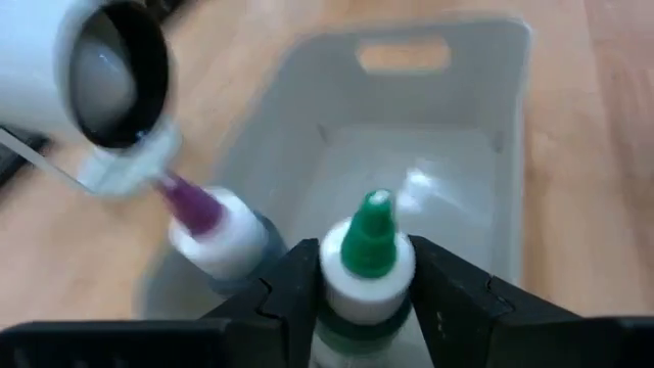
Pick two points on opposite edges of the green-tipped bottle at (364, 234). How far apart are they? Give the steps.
Physical size: about 1.2 cm
Edges: (346, 234), (394, 234)
Size in the image = 394 - 346 = 48 px
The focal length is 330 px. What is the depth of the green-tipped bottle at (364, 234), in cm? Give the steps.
Depth = focal length * physical size / size in the image = 330 * 1.2 / 48 = 8.2 cm
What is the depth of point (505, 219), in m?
0.18
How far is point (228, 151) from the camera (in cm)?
17.1
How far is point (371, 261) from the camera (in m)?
0.08
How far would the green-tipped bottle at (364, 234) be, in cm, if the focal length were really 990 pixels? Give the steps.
Depth = focal length * physical size / size in the image = 990 * 1.2 / 48 = 24.8 cm
